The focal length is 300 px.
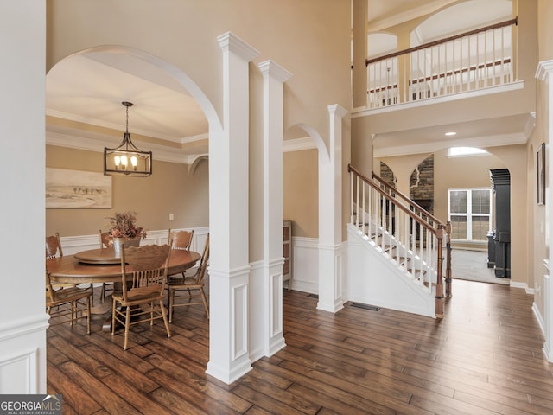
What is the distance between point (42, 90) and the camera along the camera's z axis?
56.9 inches

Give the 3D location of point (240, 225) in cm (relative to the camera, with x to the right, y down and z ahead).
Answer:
(-30, 15, 255)

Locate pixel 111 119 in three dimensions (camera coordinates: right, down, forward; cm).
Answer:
(-269, -143, 491)

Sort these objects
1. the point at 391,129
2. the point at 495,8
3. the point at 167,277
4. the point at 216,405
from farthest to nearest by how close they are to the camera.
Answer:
the point at 495,8, the point at 391,129, the point at 167,277, the point at 216,405

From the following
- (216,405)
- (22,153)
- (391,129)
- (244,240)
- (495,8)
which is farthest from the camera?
(495,8)

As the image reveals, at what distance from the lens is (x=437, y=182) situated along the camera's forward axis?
10.4m

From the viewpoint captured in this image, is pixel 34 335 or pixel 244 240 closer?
pixel 34 335

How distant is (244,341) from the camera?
2.59m

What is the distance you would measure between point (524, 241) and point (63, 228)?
309 inches

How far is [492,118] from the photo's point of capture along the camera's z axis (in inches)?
159

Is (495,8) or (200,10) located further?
(495,8)

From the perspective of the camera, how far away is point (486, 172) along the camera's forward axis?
9.64 metres

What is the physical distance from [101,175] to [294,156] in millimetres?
3537

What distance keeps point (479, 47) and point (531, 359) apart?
253 inches

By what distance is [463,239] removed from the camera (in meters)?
10.2

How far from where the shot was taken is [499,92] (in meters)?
3.99

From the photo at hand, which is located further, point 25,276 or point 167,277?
point 167,277

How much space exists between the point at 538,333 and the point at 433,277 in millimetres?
1694

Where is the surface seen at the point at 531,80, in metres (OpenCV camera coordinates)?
(3.22, -1.60, 3.81)

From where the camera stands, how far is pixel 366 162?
501 centimetres

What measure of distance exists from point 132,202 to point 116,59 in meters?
3.99

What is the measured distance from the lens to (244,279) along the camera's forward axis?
259cm

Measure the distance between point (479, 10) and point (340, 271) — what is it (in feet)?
19.3
